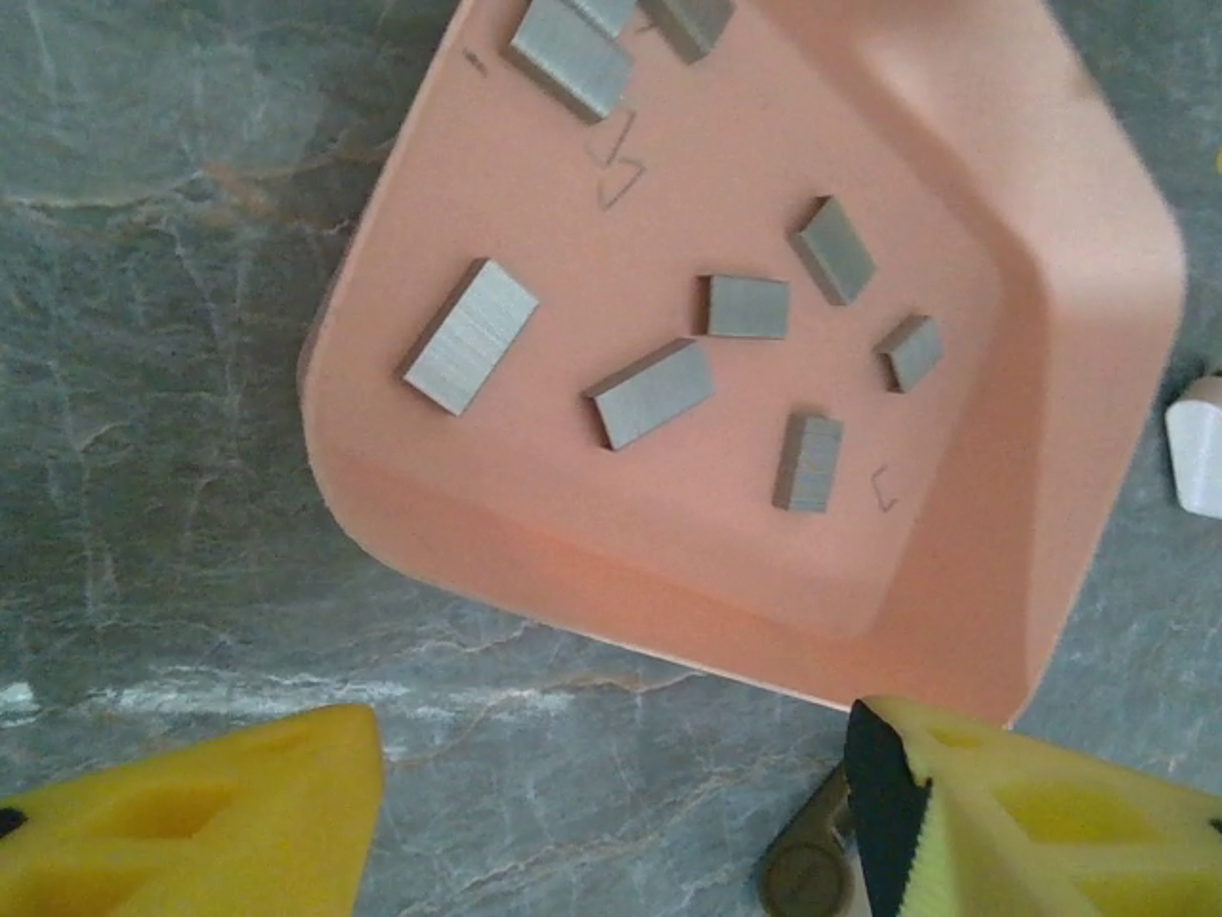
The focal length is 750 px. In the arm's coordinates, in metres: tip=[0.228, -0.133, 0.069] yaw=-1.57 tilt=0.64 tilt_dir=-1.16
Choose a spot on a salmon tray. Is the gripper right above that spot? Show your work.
Salmon tray: at (995, 574)
Going straight down, the gripper lands at: (439, 593)
Gap right in the picture ≈ 0.137 m
Gap up in the picture ≈ -0.018 m, after correcting for the viewing angle (in raw pixels, the point is above the landing spot)
Picture right, in the arm's axes = (cos(yaw), sin(yaw)) = (cos(-1.57), sin(-1.57)) = (0.001, -1.000)
Picture up, in the arm's axes = (-sin(yaw), cos(yaw)) = (1.000, 0.001)
Move = gap right · picture right + gap up · picture up = 0.137 · (0.001, -1.000) + (-0.018) · (1.000, 0.001) = (-0.018, -0.137) m
Goal = tip + move = (0.228, -0.133) + (-0.018, -0.137) = (0.210, -0.270) m
Distance to move = √((-0.018)² + (-0.137)²) = 0.138 m
Lined up (within 0.02 m)? 0.138 ≥ 0.02, so no
